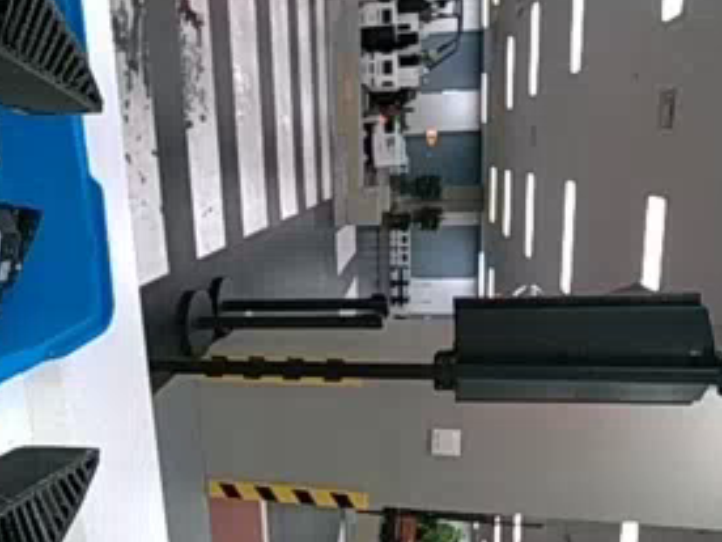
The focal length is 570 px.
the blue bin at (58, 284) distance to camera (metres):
0.42
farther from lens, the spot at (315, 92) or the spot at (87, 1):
spot at (315, 92)
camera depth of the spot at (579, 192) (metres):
6.02
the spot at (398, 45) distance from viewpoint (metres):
9.38
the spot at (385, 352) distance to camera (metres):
2.73
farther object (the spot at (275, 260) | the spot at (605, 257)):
spot at (605, 257)
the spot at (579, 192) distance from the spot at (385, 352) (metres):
4.08
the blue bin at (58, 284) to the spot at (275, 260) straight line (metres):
3.75
